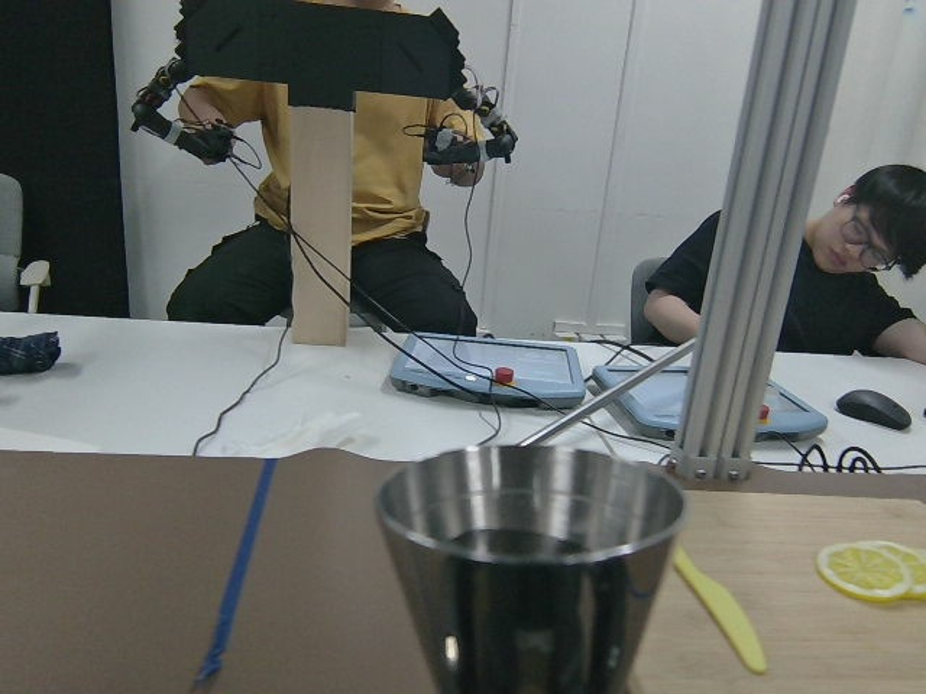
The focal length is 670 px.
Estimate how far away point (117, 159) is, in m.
2.074
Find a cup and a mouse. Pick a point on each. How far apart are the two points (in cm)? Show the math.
Cup: at (551, 545), depth ~ 14.5 cm
Mouse: at (870, 405), depth ~ 106.7 cm
Offset in the image plane ~ 62.9 cm
Depth offset = 106.7 - 14.5 = 92.2 cm
Distance = sqrt(offset in the image plane**2 + depth offset**2) = sqrt(62.9**2 + 92.2**2) = 111.6 cm
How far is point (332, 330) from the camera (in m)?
1.167
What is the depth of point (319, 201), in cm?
110.2
